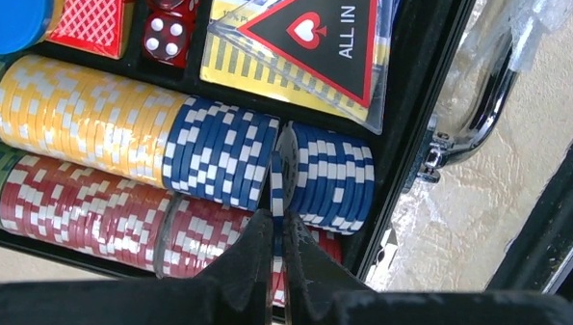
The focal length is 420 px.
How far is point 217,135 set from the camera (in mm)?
154

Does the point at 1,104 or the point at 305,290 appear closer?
the point at 305,290

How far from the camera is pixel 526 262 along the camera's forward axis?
21.7 centimetres

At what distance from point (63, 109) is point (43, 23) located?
31 millimetres

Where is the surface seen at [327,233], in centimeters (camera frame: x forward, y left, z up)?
(17.3, -1.7, -2.9)

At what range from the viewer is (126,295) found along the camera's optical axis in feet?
0.110

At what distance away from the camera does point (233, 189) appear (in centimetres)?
15.7

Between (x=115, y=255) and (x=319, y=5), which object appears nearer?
(x=319, y=5)

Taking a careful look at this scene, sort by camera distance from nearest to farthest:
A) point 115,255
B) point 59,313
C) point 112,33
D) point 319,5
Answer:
point 59,313 → point 319,5 → point 112,33 → point 115,255

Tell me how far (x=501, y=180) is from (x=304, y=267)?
140mm

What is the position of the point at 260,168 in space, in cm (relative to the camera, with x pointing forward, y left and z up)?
(15.3, 1.0, -0.2)

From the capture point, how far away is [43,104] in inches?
6.06

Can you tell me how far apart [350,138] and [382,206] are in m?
0.029

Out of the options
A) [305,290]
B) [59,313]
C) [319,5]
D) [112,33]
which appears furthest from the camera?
[112,33]

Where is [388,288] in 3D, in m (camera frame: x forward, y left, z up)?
(0.224, -0.054, -0.067)

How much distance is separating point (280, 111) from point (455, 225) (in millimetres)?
107

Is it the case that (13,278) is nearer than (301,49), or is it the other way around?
(301,49)

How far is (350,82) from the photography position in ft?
0.476

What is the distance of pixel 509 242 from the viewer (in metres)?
0.205

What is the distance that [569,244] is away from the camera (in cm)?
21.8

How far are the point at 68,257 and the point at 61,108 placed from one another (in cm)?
8.1

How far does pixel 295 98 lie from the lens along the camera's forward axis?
0.160m

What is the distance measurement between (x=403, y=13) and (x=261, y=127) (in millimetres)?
64
